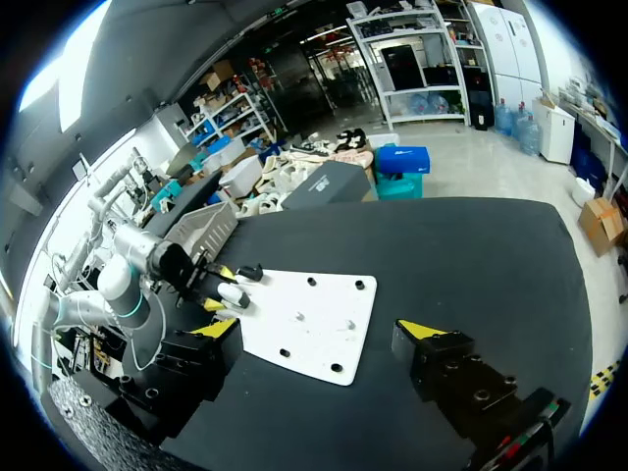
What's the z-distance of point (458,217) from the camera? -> Point (458,217) sits 300 mm from the camera.
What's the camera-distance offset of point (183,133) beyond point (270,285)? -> The camera's distance to point (183,133) is greater than its distance to point (270,285) by 3344 mm.
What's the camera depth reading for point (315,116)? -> As far as I can tell, point (315,116) is 4046 mm from the camera.
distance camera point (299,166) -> The depth of point (299,166) is 1061 mm.
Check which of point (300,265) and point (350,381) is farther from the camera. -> Of point (300,265) and point (350,381), the one with the larger depth is point (300,265).
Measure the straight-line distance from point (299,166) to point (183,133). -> The real-world distance between point (299,166) and point (183,133) is approximately 4762 mm.
